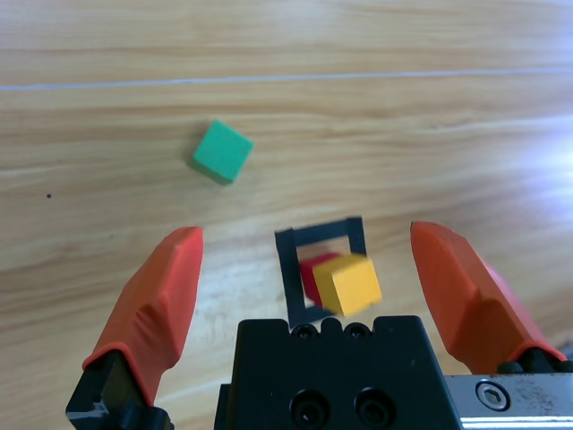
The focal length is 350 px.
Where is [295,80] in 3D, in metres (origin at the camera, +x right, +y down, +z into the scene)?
(0.011, -0.142, 0.362)

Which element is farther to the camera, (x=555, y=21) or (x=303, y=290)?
(x=555, y=21)

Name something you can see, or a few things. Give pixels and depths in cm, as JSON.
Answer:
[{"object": "green cube", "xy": [222, 151], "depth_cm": 29.7}]

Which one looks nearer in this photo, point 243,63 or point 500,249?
point 243,63

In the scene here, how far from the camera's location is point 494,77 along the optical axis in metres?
0.46

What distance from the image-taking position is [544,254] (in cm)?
49.4

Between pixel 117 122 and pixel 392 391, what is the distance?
315mm

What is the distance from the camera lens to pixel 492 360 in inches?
3.65

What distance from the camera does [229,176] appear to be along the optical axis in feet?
0.98

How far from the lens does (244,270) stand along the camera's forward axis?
1.133 feet

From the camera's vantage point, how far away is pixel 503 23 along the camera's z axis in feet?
1.51

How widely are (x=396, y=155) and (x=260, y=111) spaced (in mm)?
166

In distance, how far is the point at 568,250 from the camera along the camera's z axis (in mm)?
511

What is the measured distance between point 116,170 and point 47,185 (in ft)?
0.18

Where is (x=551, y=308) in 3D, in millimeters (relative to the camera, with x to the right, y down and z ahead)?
(382, 131, 500)

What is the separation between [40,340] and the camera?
0.941 feet

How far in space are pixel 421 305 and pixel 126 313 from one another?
396 millimetres

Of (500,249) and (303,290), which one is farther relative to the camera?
(500,249)
